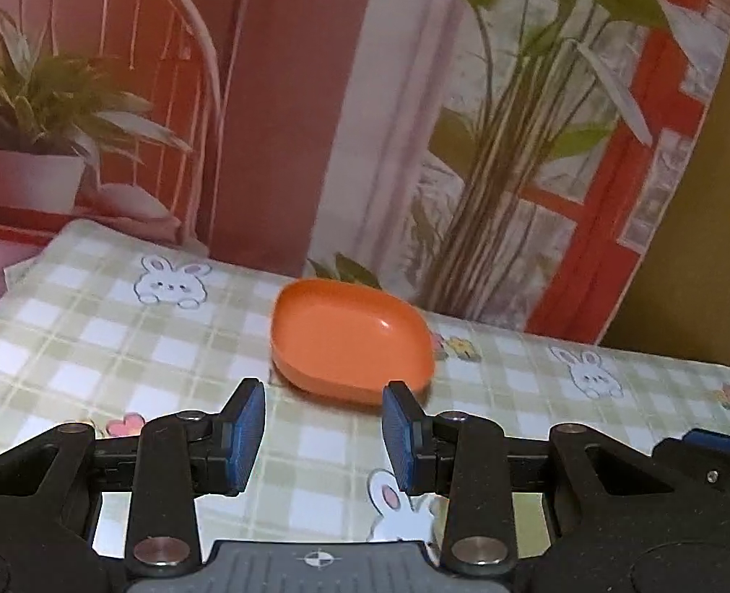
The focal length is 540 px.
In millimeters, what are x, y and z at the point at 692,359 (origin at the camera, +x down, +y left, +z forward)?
(102, -500, 713)

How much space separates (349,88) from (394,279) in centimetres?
24.0

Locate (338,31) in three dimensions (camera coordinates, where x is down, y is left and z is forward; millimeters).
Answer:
(-239, 21, 448)

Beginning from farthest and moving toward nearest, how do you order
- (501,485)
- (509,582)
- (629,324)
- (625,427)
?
1. (629,324)
2. (625,427)
3. (501,485)
4. (509,582)

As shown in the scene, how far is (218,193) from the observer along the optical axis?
1.853 feet

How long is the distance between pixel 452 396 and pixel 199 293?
263mm

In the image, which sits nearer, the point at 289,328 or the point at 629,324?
the point at 289,328

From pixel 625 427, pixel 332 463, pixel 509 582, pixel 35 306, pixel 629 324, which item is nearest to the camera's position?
pixel 509 582

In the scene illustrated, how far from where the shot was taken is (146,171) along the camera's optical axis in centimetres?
53.7

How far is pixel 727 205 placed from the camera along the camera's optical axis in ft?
1.914

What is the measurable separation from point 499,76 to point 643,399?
0.399 meters

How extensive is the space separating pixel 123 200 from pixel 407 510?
44.3cm

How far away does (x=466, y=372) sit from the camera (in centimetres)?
53.3

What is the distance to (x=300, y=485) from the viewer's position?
0.370 m

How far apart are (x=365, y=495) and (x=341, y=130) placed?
1.118ft

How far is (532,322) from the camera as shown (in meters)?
0.666

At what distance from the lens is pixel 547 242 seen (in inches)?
23.55

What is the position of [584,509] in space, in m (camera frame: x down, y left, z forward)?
(0.031, -0.032, 0.070)

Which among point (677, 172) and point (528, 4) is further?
point (677, 172)

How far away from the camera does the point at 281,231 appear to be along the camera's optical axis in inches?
23.62

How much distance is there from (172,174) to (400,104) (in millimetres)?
251

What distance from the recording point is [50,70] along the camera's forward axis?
0.437m

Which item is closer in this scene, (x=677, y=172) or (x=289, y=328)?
(x=289, y=328)
